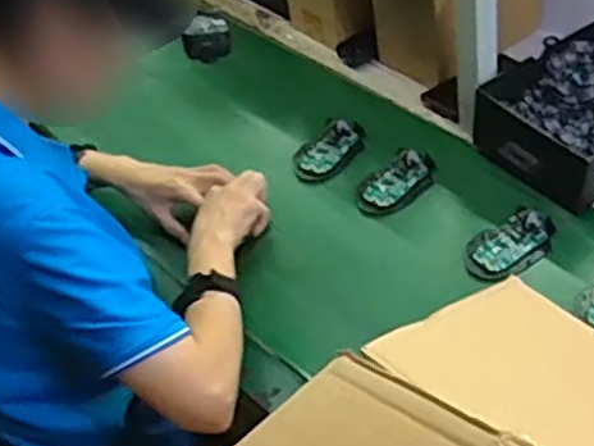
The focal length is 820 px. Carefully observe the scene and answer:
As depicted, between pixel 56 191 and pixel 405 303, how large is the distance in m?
0.375

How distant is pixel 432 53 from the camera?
114.0 centimetres

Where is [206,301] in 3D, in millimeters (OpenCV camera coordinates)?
(-84, 80, 836)

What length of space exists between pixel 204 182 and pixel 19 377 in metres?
0.311

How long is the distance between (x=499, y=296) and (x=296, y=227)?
0.440 metres

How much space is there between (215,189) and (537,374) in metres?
0.530

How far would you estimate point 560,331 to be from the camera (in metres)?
0.596

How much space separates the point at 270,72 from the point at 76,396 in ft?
1.941

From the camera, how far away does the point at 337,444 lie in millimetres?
488

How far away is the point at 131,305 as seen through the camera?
760 mm

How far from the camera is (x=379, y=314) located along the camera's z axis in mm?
910

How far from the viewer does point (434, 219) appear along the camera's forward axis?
3.249ft

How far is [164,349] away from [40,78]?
0.272m

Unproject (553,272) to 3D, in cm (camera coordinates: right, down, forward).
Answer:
(29.1, 5.6, 89.7)

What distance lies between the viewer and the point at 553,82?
105.3 centimetres

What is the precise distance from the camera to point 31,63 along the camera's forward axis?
79.5 centimetres

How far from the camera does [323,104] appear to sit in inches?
47.48

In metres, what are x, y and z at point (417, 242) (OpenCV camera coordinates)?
(0.148, 0.025, 0.975)
